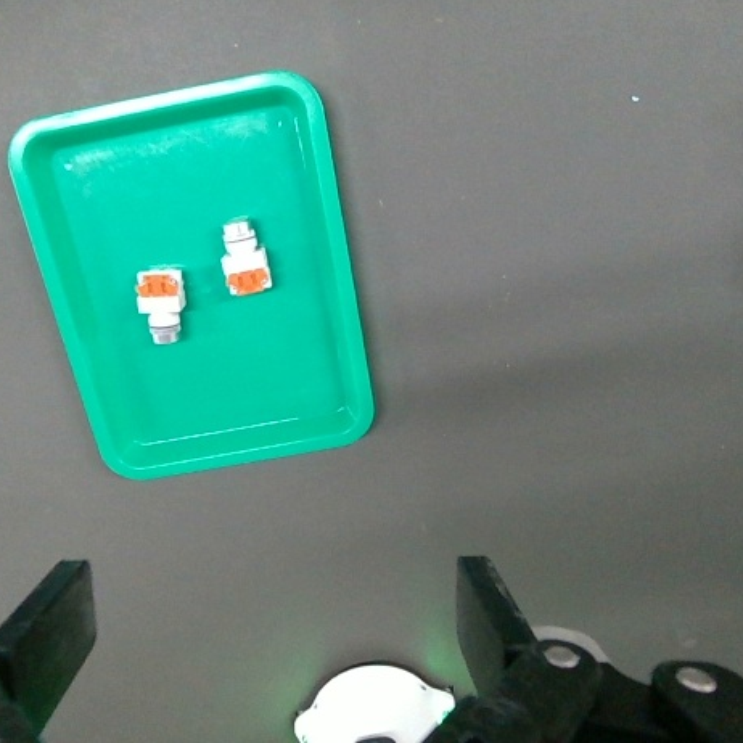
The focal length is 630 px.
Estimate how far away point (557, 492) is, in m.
0.64
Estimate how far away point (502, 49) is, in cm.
51.2
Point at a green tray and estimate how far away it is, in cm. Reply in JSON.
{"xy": [131, 187], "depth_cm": 54.5}
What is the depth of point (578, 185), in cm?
54.7
